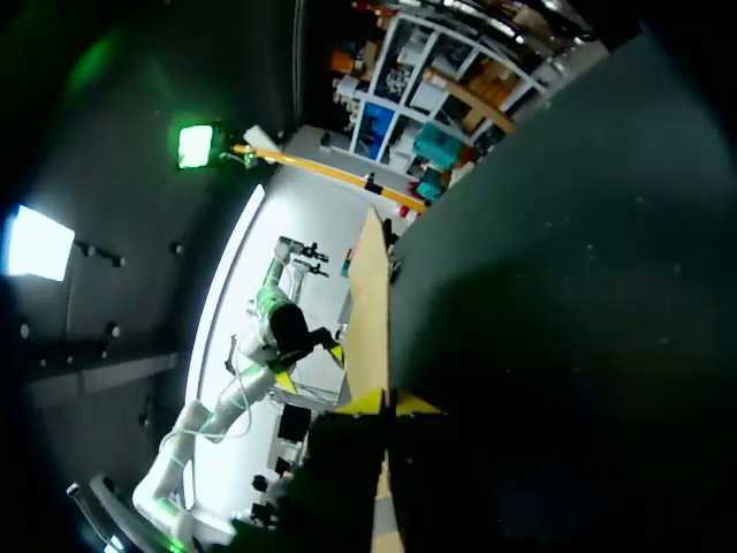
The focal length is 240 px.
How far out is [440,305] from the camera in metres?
0.310

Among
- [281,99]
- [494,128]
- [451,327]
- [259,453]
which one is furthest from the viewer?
[259,453]

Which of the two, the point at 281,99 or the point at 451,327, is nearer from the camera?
the point at 451,327

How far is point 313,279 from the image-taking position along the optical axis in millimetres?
3106

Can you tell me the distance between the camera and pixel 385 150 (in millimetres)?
2953

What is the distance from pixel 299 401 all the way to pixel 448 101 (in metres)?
3.314

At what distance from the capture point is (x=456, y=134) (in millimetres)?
2171

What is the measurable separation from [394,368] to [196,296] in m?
3.669

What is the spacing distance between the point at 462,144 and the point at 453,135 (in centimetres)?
14.9

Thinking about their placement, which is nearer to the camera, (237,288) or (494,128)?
(494,128)

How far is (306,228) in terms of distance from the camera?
10.351ft

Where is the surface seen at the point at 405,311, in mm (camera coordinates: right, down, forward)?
(39, 30, 444)

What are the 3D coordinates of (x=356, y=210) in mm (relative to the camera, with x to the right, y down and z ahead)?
(-412, -1241, 3346)

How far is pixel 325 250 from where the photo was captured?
318.4cm

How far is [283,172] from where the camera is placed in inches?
123.87

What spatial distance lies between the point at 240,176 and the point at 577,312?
153.77 inches

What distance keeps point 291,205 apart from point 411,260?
3199mm

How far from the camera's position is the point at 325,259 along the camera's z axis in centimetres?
165.2

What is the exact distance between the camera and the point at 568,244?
0.432ft

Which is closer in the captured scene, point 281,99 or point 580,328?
point 580,328

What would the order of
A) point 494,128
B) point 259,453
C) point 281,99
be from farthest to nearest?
1. point 259,453
2. point 281,99
3. point 494,128

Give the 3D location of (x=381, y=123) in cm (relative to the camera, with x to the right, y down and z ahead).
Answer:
(-3.7, -211.2, 242.4)

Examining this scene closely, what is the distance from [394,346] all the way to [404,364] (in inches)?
3.29
